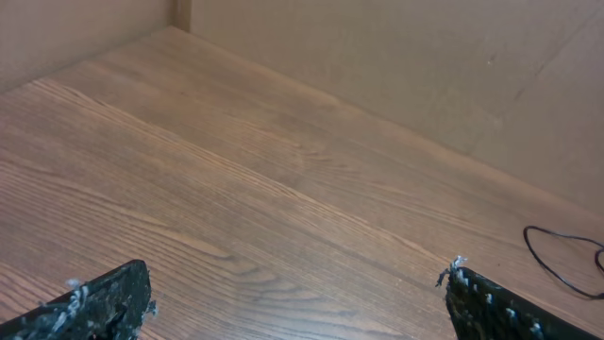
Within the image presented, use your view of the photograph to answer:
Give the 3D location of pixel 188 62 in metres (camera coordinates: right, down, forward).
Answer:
(-0.272, -0.255, 0.721)

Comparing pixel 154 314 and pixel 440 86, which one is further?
pixel 440 86

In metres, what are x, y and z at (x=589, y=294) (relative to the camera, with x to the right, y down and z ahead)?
(0.531, 0.229, 0.565)

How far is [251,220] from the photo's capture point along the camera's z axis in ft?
1.524

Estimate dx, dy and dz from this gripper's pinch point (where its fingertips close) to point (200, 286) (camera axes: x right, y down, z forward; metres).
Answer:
(-0.126, 0.109, 0.281)

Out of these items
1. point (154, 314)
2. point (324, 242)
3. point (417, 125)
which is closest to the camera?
point (154, 314)

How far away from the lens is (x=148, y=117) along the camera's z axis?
1.814 feet

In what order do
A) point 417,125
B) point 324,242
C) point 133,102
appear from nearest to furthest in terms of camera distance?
1. point 324,242
2. point 133,102
3. point 417,125

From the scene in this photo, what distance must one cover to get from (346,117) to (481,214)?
36.6cm

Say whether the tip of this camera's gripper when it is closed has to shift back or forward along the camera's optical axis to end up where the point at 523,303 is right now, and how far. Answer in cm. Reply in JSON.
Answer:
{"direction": "back", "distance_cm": 2.7}

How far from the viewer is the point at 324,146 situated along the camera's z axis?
643mm

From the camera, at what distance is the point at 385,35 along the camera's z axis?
692mm

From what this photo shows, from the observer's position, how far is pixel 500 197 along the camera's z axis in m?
0.705

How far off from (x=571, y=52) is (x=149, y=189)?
828mm

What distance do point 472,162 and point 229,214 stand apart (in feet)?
2.080

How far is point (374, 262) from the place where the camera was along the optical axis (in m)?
0.477

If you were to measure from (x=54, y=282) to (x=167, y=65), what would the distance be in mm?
505

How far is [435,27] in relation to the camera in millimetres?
656

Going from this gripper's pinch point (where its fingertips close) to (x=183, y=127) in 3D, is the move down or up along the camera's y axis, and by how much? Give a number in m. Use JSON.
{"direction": "up", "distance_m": 0.112}

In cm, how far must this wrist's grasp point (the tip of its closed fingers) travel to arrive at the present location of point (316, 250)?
37.7

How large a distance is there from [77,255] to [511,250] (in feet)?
2.322

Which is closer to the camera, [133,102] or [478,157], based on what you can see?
[133,102]

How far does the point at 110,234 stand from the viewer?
1.272ft

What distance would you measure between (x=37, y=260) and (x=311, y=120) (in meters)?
0.525

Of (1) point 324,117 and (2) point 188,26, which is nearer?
(1) point 324,117

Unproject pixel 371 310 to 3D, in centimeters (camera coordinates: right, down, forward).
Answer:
(9.3, 19.2, 42.0)

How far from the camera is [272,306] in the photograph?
0.385 m
